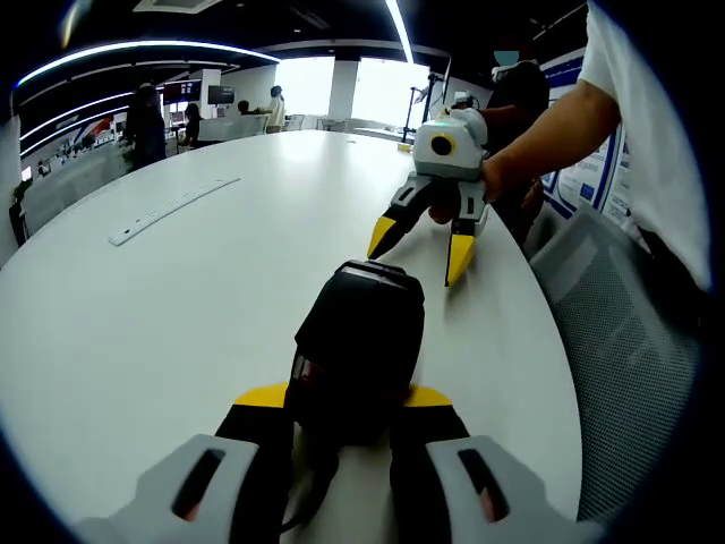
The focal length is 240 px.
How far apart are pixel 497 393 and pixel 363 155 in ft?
2.741

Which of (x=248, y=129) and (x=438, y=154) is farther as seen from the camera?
(x=248, y=129)

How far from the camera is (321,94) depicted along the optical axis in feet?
14.523

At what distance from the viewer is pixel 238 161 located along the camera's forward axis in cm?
56.6

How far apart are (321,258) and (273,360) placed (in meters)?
0.123

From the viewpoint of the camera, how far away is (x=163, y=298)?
0.538ft

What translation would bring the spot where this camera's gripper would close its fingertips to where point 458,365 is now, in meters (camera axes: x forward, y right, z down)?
(0.045, 0.076, 0.009)

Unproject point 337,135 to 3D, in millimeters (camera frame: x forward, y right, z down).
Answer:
(1360, -105, -920)

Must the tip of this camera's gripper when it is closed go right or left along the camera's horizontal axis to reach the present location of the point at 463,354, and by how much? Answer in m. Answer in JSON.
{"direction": "right", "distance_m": 0.085}

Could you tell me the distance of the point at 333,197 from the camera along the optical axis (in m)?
0.386

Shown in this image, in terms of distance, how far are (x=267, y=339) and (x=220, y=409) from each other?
2.44 inches

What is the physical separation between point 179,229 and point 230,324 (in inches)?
7.69

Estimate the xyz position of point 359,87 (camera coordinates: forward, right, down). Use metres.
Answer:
(4.191, 0.150, -4.308)

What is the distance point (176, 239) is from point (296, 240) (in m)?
0.158

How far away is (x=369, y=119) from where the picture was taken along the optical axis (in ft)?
14.950

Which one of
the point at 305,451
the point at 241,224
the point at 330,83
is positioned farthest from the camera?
the point at 330,83

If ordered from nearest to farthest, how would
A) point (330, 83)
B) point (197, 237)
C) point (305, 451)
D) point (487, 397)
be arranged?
point (305, 451) → point (487, 397) → point (197, 237) → point (330, 83)

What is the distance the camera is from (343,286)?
0.083 metres

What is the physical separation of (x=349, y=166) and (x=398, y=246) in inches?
16.90

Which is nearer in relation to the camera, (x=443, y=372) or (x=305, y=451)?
(x=305, y=451)

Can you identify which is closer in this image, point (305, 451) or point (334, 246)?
point (305, 451)

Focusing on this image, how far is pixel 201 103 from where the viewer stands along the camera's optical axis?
2266 mm

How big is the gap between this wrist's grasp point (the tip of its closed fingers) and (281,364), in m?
0.058

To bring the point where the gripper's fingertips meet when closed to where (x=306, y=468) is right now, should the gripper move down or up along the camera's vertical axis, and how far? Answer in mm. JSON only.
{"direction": "down", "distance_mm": 43}

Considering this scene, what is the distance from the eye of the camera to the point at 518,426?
117 mm

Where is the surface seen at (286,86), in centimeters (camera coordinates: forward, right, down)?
(438.5, -167.2, -474.4)

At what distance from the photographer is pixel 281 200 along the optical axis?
1.161 ft
